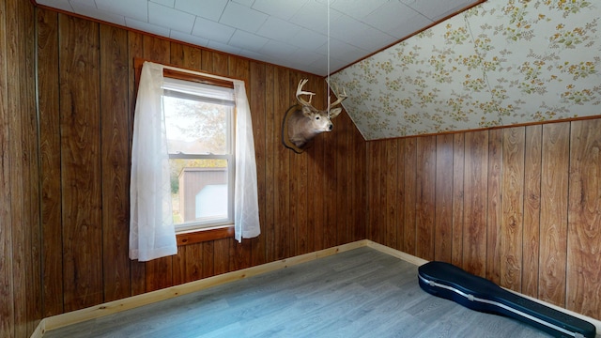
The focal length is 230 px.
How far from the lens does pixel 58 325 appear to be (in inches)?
69.6

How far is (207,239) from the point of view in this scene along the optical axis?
7.67 feet

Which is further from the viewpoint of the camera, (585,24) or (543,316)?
(543,316)

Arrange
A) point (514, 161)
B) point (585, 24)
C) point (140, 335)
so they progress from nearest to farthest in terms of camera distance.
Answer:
1. point (585, 24)
2. point (140, 335)
3. point (514, 161)

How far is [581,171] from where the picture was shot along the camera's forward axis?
1800 millimetres

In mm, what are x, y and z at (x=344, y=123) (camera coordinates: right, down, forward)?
(622, -649, 3301)

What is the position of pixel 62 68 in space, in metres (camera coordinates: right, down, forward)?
(-1.82, -0.77, 1.77)

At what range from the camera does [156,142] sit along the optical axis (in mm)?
1984

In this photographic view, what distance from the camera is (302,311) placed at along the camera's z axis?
1992mm

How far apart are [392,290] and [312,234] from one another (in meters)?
1.11

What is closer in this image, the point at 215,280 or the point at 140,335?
the point at 140,335

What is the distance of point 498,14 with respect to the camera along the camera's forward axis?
1.57 metres

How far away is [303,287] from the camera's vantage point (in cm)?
236

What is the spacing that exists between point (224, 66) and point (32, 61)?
139cm

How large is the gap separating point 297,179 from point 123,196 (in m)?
1.73

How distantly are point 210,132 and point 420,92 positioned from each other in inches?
87.0

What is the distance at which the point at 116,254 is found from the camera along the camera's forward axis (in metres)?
1.96

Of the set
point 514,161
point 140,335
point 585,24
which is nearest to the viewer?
point 585,24

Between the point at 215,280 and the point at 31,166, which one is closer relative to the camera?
the point at 31,166

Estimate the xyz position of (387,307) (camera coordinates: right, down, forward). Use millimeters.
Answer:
(764, 1218, 2037)

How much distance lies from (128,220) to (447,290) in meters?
2.93

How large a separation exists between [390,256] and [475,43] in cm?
253

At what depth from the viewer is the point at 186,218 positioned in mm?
2309
